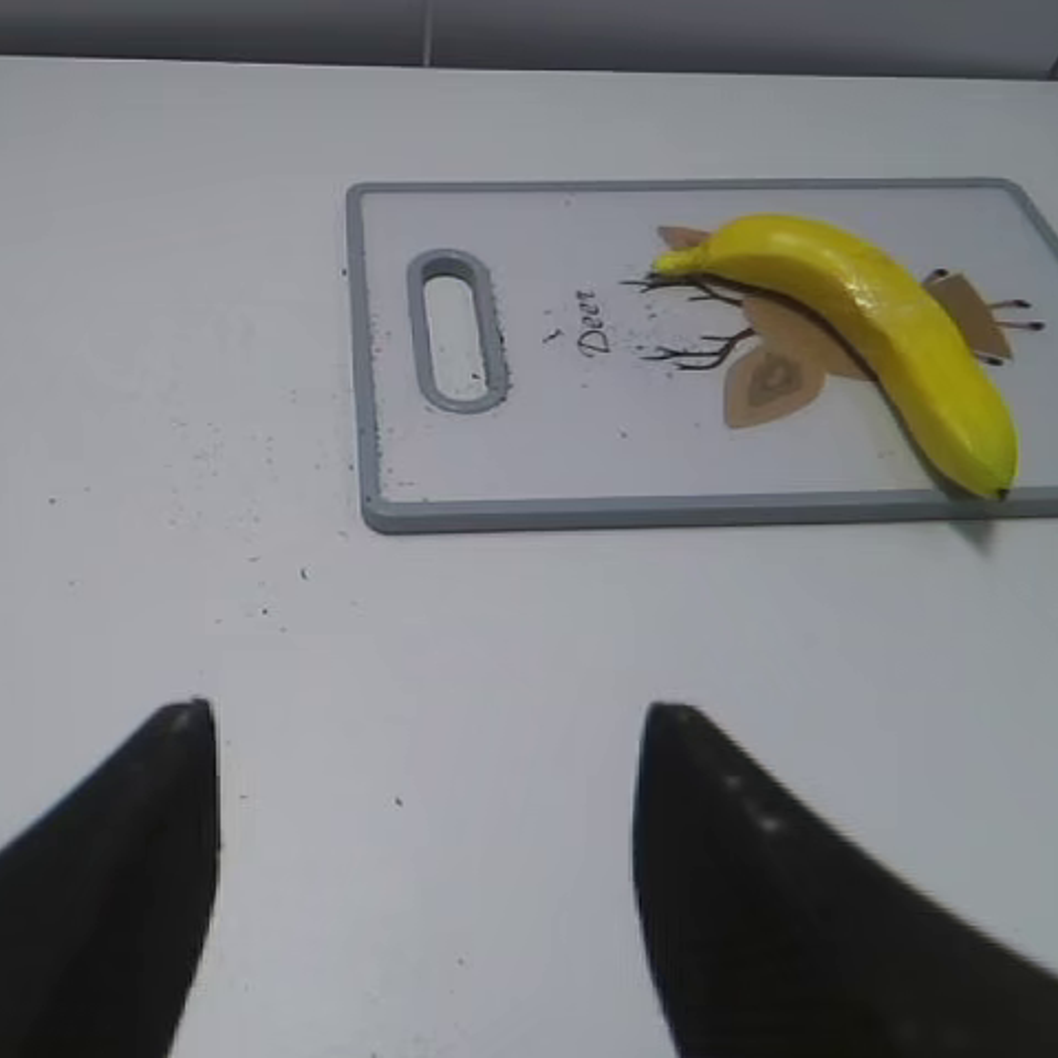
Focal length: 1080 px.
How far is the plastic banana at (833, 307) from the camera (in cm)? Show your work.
Actual size ≈ 16.2 cm
Opposite edges: (721, 229), (1015, 435)
Size in the image = √((1015 − 721)² + (435 − 229)²) = 359 px
Distance = focal length × actual size / size in the image = 1080 × 16.2 / 359 = 48.7 cm
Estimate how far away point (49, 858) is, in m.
0.085
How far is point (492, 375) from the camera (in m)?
0.481
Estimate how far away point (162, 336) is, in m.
0.495
